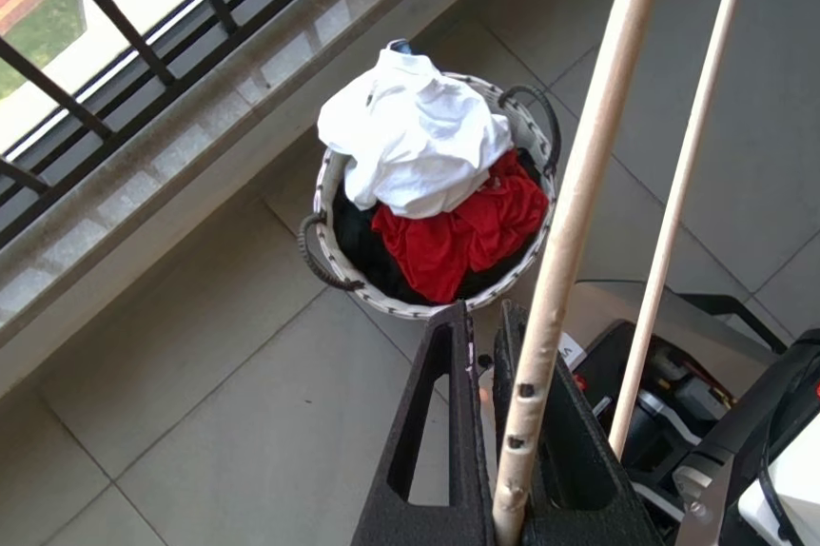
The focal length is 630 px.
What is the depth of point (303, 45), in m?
1.01
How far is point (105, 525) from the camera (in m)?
1.22
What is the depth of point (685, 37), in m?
1.29
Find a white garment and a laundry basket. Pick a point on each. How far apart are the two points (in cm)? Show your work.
White garment: pixel (408, 120), depth ≈ 83.9 cm
Laundry basket: pixel (344, 277), depth ≈ 93.3 cm
Difference in the image plane ≈ 22.3 cm
Depth difference = 93.3 - 83.9 = 9.4 cm
Straight-line distance = √(difference in the image plane² + depth difference²) = √(22.3² + 9.4²) = 24.2 cm
